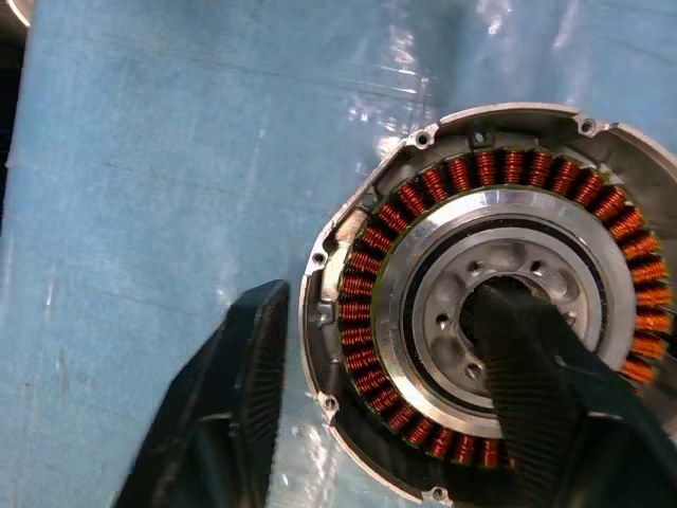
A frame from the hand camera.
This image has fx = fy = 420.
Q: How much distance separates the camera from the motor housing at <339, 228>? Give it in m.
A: 0.11 metres
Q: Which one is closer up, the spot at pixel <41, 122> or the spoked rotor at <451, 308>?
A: The spoked rotor at <451, 308>
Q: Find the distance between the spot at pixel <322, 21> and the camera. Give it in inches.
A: 5 inches
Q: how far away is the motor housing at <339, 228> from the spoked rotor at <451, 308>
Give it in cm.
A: 3 centimetres
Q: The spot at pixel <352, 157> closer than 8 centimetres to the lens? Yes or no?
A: No
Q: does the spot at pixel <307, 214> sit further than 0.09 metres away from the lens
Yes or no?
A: Yes
